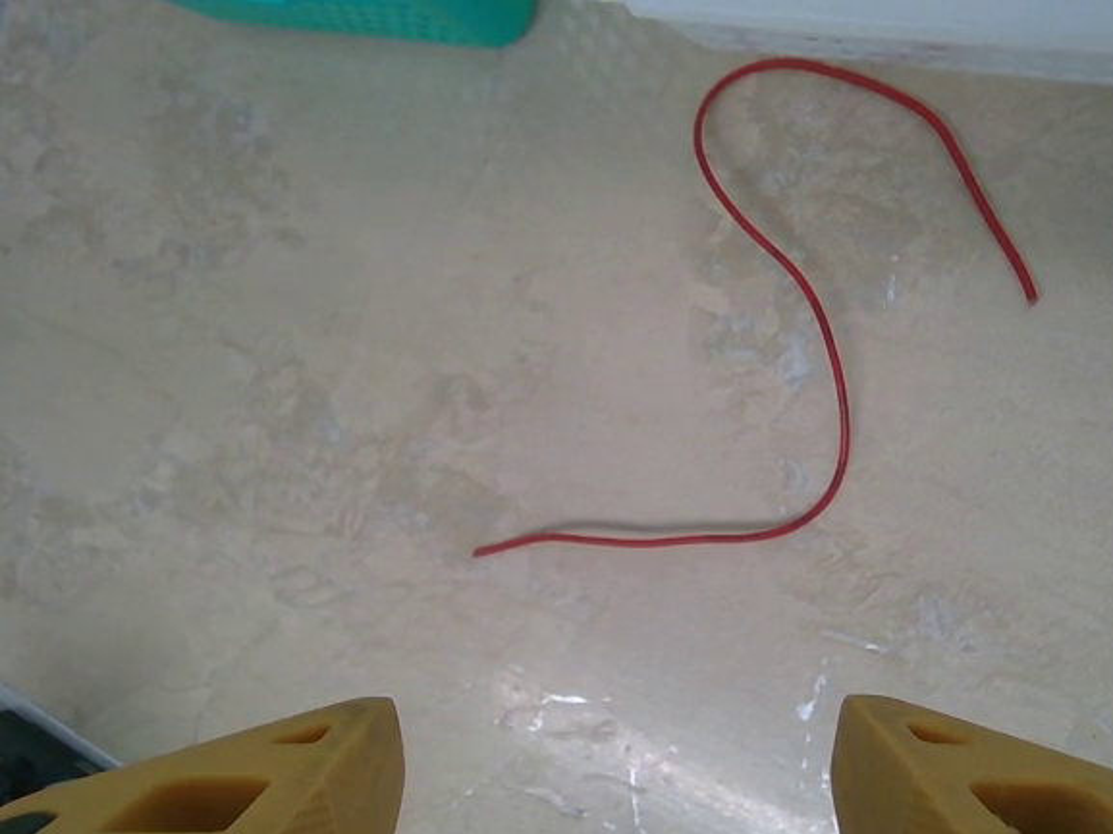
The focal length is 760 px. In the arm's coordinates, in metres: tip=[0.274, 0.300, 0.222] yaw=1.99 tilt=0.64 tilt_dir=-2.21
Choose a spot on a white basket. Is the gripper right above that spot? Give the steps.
White basket: pixel (1077, 39)
Where the gripper would land: (809, 588)
Offset right in the image ≈ 0.075 m
Offset up in the image ≈ 0.136 m
Image right, in the arm's axes = (cos(yaw), sin(yaw)) = (cos(1.99), sin(1.99)) = (-0.407, 0.913)
Image up, in the arm's axes = (-sin(yaw), cos(yaw)) = (-0.913, -0.407)
Move = offset right × image right + offset up × image up = 0.075 × (-0.407, 0.913) + 0.136 × (-0.913, -0.407) = (-0.155, 0.013) m
New position = tip + move = (0.274, 0.300) + (-0.155, 0.013) = (0.119, 0.313) m
Distance to move = √((-0.155)² + 0.013²) = 0.156 m
Lined up (within 0.02 m)? 0.156 ≥ 0.02, so no
